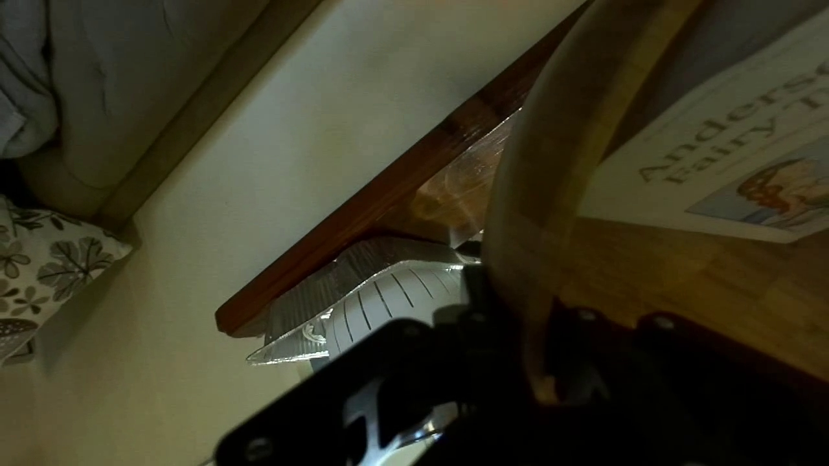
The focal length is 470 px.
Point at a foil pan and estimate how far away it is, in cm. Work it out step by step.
Pixel: (378, 256)
Opposite edges: (247, 358), (431, 243)
Size in pixels = √((431 − 247)² + (358 − 243)²) = 217 px
Actual size ≈ 25.8 cm
Distance from the camera = focal length × actual size ÷ size in pixels = 470 × 25.8 ÷ 217 = 55.9 cm
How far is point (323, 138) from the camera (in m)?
0.691
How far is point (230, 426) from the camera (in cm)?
74.2
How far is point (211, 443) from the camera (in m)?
0.760
